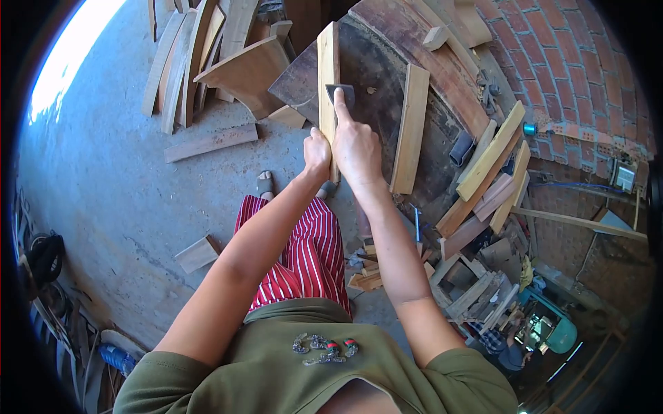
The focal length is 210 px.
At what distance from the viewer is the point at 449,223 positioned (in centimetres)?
56.6

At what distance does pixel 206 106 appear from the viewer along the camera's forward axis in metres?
0.853

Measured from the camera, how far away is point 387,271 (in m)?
0.310

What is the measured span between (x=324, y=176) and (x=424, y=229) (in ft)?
4.124

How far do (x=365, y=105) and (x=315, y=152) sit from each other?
0.170 m

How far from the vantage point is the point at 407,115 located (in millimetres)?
433

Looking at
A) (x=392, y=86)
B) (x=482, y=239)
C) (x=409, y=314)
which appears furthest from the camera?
(x=482, y=239)

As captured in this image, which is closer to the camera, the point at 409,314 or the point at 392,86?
the point at 409,314

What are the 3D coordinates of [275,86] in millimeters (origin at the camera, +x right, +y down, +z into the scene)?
(-125, -244, 360)

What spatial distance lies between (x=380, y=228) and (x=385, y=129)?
0.266m

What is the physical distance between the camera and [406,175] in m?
0.487

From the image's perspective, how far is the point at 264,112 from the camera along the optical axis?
3.128 ft

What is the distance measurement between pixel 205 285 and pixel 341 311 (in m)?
0.266

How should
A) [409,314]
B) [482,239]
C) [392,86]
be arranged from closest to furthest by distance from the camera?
[409,314] < [392,86] < [482,239]

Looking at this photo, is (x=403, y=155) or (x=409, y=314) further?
(x=403, y=155)

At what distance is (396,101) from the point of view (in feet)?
1.445

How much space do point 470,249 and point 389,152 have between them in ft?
1.672

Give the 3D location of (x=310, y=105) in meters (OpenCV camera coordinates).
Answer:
(-0.055, -0.210, 0.392)

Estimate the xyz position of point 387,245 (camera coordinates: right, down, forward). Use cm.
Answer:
(7.2, 5.3, 30.0)

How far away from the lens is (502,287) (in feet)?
3.756

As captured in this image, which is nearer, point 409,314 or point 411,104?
point 409,314

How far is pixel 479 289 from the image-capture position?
3.954ft

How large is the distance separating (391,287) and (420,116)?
1.240 ft
